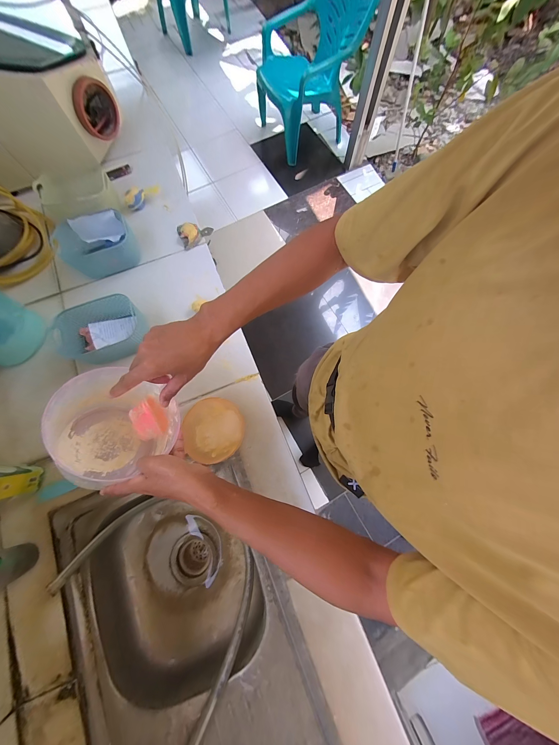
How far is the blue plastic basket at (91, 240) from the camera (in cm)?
62.3
